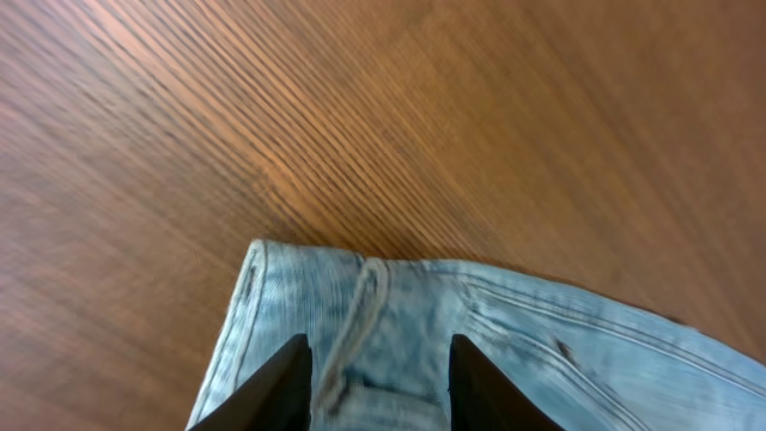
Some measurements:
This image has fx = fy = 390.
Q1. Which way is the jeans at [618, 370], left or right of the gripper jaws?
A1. Right.

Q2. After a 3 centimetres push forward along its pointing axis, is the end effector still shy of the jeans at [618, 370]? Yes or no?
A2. Yes.

